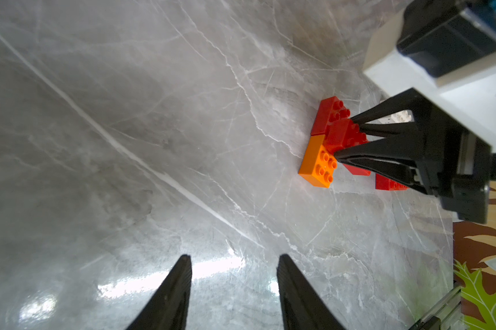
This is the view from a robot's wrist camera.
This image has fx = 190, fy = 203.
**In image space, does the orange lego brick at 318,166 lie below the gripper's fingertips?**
Nope.

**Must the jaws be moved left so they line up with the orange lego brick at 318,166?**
Nope.

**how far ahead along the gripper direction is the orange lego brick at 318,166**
It's 4.7 inches.

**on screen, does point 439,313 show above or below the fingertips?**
Point 439,313 appears below the fingertips in the picture.

